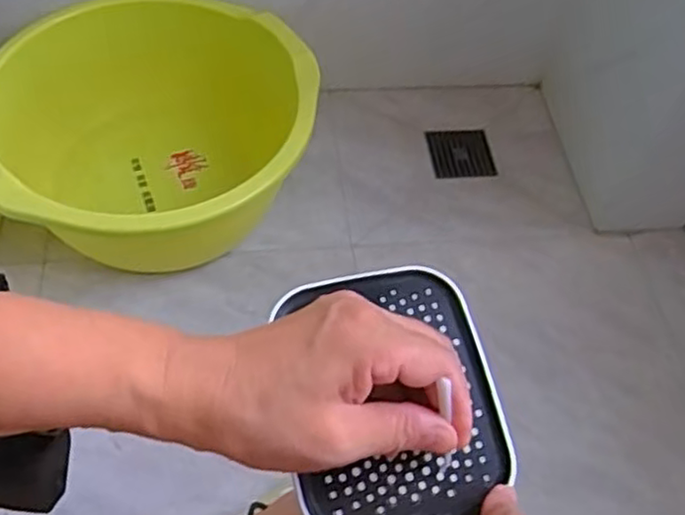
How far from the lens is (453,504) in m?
0.300

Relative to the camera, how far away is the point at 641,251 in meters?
0.982

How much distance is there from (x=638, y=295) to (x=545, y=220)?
0.164m

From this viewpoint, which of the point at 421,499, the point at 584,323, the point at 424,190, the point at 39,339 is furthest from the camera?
the point at 424,190

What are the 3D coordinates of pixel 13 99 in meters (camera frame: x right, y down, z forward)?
(-0.456, -0.220, 0.967)

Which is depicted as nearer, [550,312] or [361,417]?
[361,417]

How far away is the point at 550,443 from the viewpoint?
814 millimetres

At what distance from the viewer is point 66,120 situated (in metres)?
1.003

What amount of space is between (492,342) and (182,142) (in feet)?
1.792

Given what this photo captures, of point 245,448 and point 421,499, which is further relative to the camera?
point 421,499

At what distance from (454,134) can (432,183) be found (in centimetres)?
11.7

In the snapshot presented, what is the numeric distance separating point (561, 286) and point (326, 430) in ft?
2.472

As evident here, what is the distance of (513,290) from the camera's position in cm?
93.5

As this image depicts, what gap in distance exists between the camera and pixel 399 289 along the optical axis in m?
0.342

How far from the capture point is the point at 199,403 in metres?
0.251

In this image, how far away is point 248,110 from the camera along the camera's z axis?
1.039 m

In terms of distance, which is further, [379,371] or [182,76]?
[182,76]

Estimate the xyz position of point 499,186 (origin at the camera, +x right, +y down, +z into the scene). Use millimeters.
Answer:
(234, -105, 1040)

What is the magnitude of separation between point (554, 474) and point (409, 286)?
0.547 meters

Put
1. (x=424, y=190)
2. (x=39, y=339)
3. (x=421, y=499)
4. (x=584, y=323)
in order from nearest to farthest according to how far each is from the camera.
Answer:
1. (x=39, y=339)
2. (x=421, y=499)
3. (x=584, y=323)
4. (x=424, y=190)

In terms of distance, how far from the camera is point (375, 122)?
1.100 meters

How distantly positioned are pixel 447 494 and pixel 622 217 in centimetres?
80.0

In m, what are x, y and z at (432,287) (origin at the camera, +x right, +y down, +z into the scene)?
(0.045, 0.015, 0.345)
